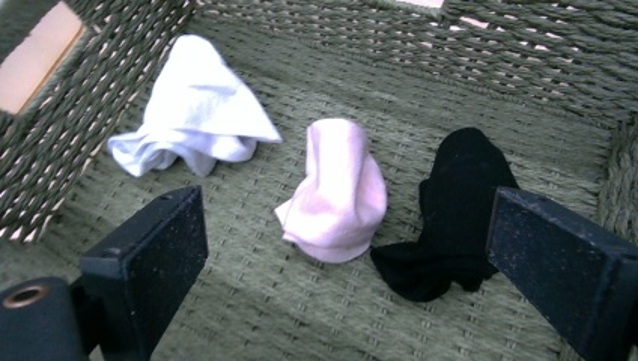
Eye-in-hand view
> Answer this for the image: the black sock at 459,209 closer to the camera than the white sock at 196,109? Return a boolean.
true
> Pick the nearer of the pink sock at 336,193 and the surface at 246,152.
pink sock at 336,193
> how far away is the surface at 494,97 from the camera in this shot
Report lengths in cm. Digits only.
25.6
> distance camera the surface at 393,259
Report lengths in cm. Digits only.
19.7
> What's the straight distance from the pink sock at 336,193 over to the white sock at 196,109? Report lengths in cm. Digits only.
11.2
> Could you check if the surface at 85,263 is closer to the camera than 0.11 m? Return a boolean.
true
